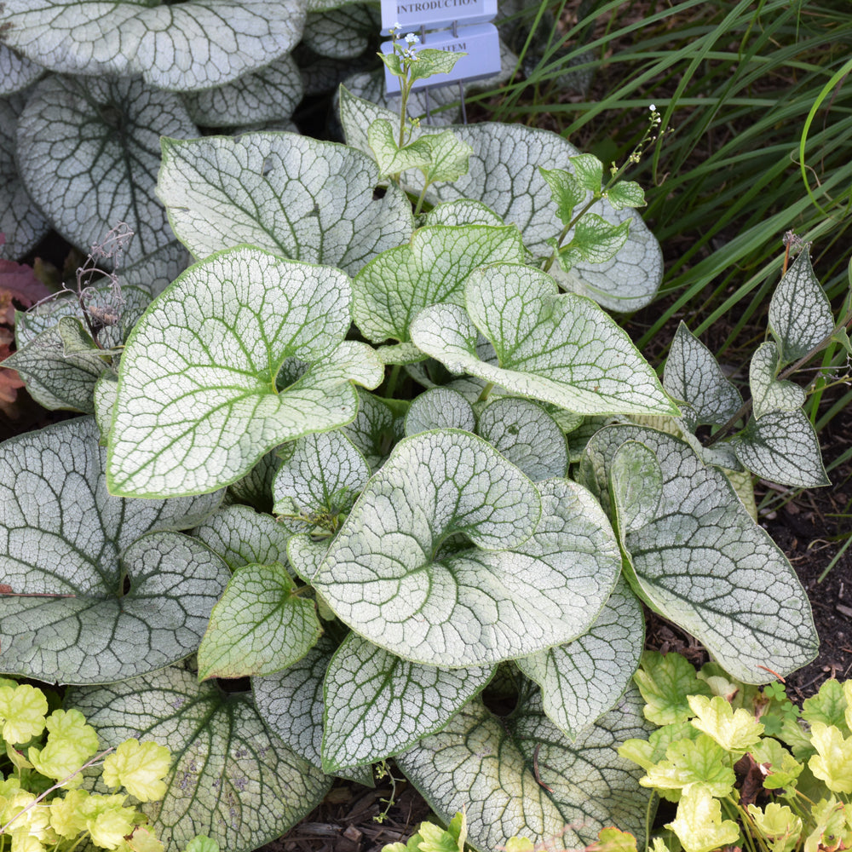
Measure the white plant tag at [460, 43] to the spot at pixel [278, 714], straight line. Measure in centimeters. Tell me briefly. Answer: ~47.3 cm
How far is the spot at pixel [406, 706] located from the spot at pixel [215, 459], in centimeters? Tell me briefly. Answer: Around 17.8 cm.
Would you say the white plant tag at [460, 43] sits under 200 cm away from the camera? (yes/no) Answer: yes
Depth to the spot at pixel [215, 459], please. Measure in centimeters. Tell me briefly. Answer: It's roughly 59.8 cm from the lens.
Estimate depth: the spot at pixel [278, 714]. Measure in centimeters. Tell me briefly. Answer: Approximately 68.9 cm.
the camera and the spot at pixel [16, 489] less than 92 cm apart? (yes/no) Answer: yes
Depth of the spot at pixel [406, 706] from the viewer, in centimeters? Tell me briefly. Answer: 65.9 cm or so.
